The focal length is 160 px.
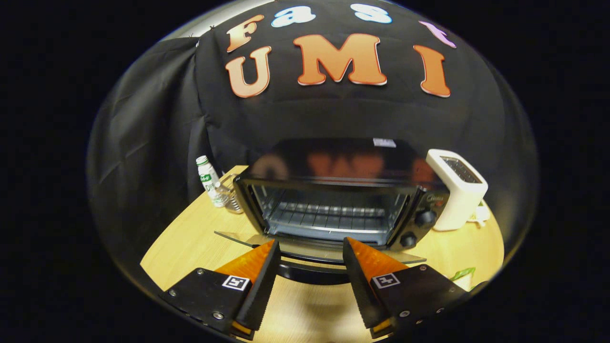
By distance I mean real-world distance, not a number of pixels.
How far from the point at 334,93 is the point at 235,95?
504 millimetres

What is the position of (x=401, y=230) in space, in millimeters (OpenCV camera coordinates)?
(146, 97, 206)

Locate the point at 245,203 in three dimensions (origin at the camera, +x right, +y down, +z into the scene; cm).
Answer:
(-10.8, 5.0, 24.6)

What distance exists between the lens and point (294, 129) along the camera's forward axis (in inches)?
26.42

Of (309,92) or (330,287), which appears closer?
(330,287)

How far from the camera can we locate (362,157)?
0.232 meters

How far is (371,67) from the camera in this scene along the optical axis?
401mm

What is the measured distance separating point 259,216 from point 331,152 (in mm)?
187

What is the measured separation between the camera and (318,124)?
0.620m

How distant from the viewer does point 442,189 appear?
14.7 cm

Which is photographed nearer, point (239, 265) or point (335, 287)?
point (239, 265)

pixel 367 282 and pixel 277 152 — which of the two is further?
pixel 277 152

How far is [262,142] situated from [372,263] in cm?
79.3

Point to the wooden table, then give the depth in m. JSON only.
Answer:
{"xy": [190, 242], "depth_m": 0.302}

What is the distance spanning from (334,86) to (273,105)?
284 millimetres

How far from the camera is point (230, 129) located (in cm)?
77.6

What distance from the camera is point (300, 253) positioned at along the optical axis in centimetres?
27.3

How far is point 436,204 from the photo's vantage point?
0.159m
